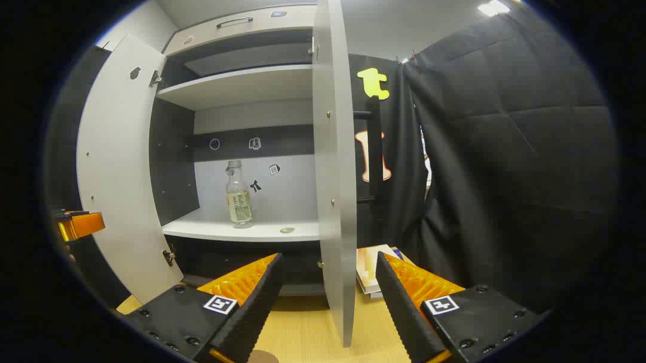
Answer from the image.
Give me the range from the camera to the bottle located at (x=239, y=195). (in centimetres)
Looks like 41.0 centimetres.
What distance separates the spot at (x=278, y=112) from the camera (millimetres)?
The camera is 597 millimetres from the spot at (x=278, y=112).
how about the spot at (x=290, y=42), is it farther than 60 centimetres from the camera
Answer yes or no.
no
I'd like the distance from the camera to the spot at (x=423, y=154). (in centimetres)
Its depth is about 102.1 centimetres.
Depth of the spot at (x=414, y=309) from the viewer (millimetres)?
Roughly 62 millimetres.
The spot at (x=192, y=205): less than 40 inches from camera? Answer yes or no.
yes
